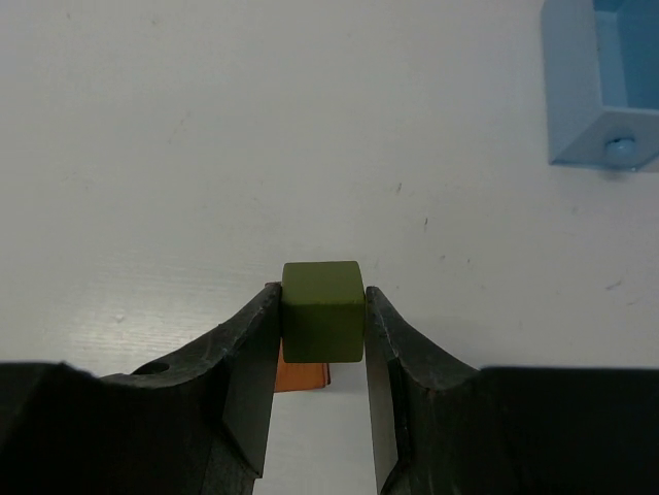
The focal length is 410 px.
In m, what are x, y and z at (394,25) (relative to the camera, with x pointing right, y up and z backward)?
(0.053, 0.205, -0.376)

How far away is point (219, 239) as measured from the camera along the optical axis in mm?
313

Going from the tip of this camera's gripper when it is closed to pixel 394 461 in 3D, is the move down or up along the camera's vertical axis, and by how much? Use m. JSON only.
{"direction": "down", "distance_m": 0.018}

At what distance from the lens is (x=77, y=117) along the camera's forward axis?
344 mm

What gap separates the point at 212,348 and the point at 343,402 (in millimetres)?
212

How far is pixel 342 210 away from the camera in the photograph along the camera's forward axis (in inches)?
12.63

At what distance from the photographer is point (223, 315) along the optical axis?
0.297m

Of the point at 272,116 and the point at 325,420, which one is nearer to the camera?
the point at 325,420

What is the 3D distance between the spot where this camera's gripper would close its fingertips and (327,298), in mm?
10

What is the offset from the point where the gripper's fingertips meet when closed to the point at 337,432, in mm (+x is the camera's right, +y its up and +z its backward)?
(5, -109, -125)

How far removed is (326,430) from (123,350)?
0.513 feet

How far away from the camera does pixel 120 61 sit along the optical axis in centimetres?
36.2

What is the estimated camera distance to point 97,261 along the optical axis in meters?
0.307

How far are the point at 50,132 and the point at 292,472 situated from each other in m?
0.335

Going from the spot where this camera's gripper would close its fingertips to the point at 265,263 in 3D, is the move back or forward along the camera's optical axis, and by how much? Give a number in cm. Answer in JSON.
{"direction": "forward", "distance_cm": 15.9}

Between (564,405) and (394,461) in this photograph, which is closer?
(564,405)

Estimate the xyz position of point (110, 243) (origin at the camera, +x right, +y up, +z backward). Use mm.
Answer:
(-177, 1, -311)

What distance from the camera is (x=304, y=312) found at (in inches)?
5.46

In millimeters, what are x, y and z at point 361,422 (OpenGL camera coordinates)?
(16, -122, -276)

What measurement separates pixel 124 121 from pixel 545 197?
358 mm

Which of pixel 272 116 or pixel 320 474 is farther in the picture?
pixel 272 116

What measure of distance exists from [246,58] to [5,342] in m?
0.296

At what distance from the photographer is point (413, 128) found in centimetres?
34.3

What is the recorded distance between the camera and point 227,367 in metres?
0.078

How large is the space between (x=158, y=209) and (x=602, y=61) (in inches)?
15.90

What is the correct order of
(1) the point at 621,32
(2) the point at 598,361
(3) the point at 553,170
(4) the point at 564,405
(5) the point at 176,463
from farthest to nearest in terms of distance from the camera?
(1) the point at 621,32 > (3) the point at 553,170 > (2) the point at 598,361 > (5) the point at 176,463 > (4) the point at 564,405

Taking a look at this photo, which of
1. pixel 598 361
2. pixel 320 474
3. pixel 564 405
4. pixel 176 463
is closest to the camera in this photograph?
pixel 564 405
